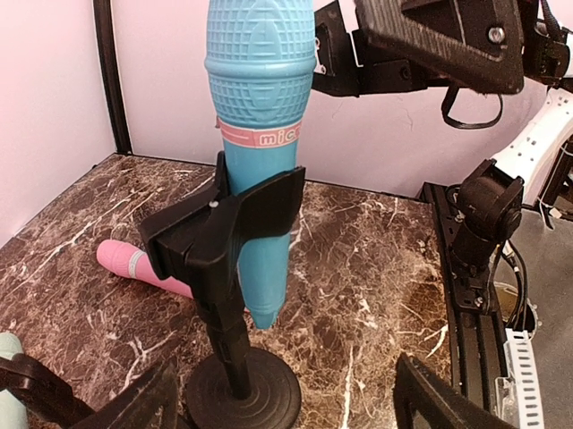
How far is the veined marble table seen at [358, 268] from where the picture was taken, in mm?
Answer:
396
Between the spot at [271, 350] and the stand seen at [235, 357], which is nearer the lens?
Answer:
stand seen at [235, 357]
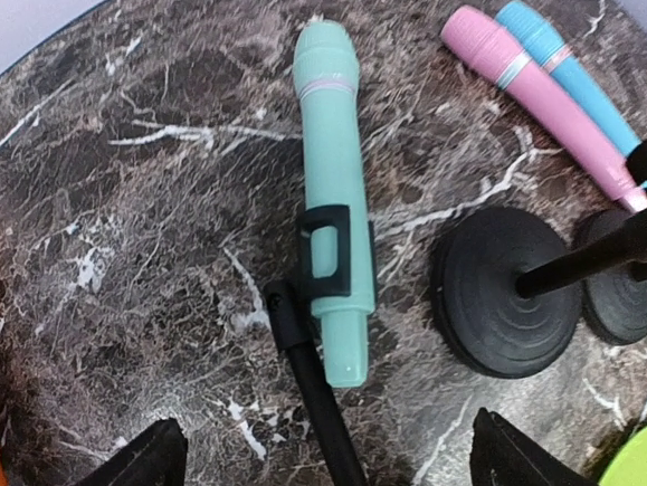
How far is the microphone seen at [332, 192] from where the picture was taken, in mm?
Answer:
194
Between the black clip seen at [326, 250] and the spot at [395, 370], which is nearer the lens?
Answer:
black clip seen at [326, 250]
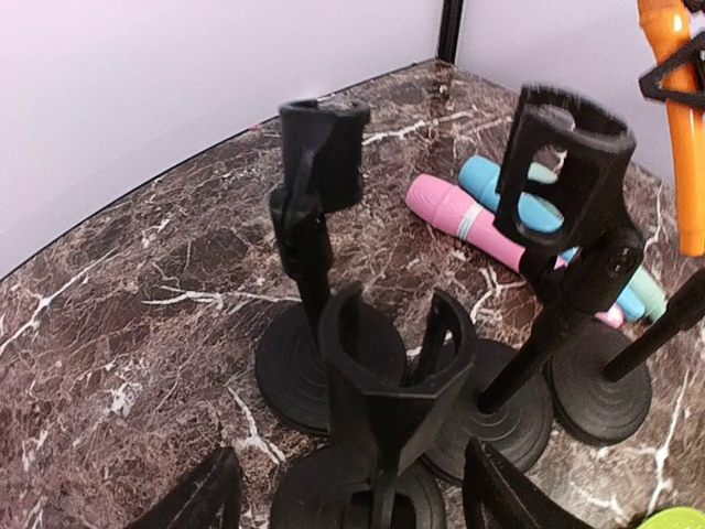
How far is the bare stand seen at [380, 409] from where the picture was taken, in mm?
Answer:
75
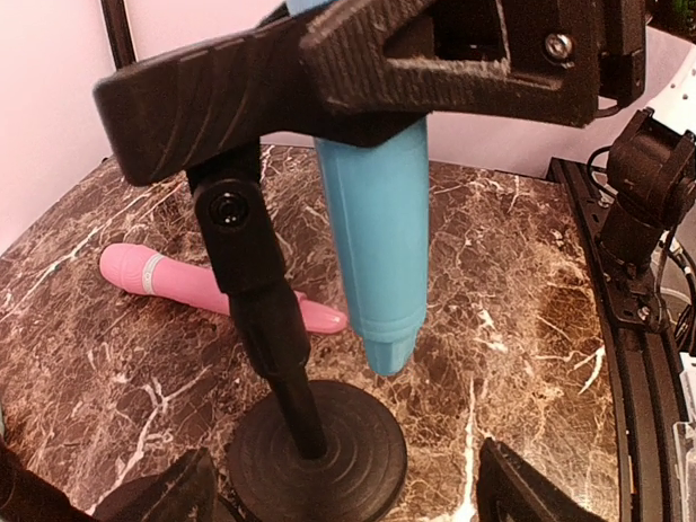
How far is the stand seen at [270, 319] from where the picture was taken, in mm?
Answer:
115
